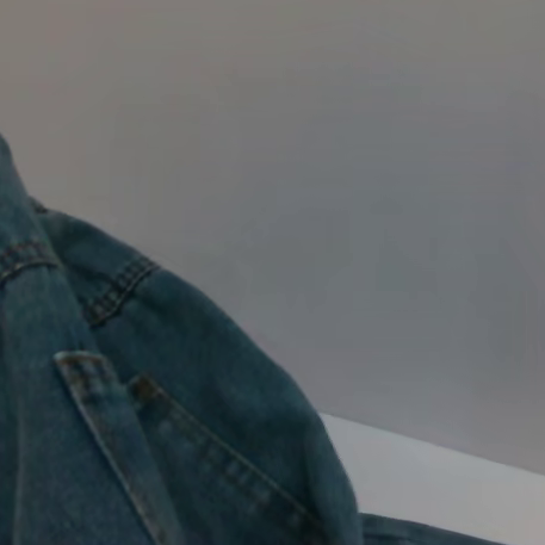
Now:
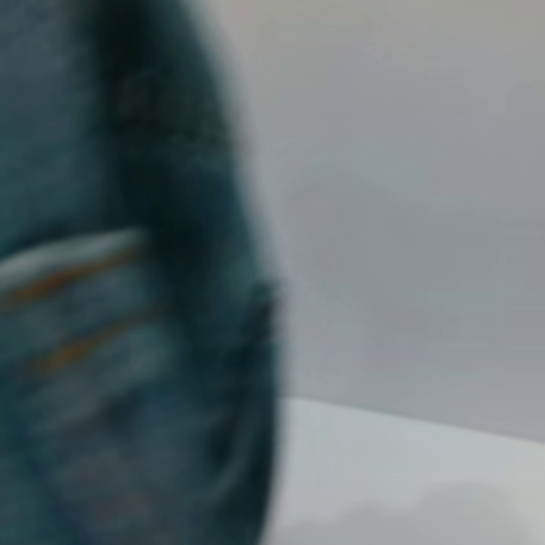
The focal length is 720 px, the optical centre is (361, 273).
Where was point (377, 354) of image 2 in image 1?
[296, 351]
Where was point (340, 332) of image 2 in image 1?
[265, 327]
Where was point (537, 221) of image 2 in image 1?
[448, 248]
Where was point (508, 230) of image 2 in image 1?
[423, 253]
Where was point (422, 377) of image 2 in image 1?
[334, 375]
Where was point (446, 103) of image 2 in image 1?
[384, 138]
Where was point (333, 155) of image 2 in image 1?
[280, 168]
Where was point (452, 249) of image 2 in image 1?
[374, 264]
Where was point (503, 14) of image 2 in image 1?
[439, 72]
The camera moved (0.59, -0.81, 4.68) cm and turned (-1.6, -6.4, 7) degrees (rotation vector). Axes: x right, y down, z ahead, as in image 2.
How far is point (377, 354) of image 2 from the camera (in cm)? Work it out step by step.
Same point in image 1: (296, 351)
Lens distortion: small
Corrected for the turn = (296, 351) rotated by (1.6, 6.4, -7) degrees = (385, 333)
Shift in y = 333 - 354 = -21 px
Pixels from centre = 333 - 273 = 60 px
Depth = (focal length × move down - pixels from centre × move ahead) / shift = (720 × (-0.81) - 60 × 4.68) / (-21) = (-583.2 - 280.8) / (-21) = -864 / (-21) = 41.1 cm
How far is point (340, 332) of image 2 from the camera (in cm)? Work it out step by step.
Same point in image 1: (265, 327)
Lens distortion: small
Corrected for the turn = (265, 327) rotated by (1.6, 6.4, -7) degrees = (352, 313)
Shift in y = 313 - 332 = -19 px
Pixels from centre = 313 - 273 = 40 px
Depth = (focal length × move down - pixels from centre × move ahead) / shift = (720 × (-0.81) - 40 × 4.68) / (-19) = (-583.2 - 187.2) / (-19) = -770.4 / (-19) = 40.5 cm
